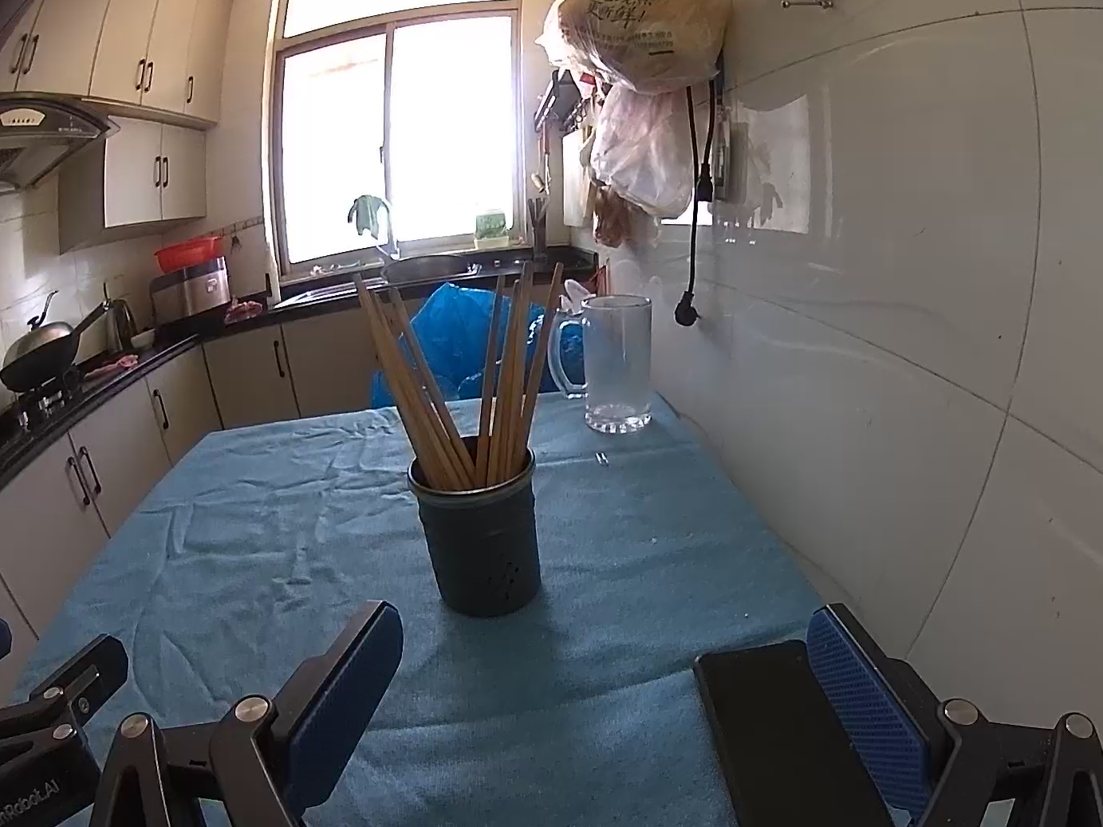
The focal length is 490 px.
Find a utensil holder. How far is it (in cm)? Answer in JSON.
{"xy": [482, 534], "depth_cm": 28.2}
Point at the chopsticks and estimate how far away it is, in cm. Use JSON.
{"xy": [490, 393], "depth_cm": 32.6}
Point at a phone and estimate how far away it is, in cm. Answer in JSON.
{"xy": [789, 765], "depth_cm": 20.1}
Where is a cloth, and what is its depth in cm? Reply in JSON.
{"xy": [255, 534], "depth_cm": 38.0}
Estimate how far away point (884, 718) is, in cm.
6.8
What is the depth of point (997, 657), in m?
0.260
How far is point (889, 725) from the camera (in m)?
0.066
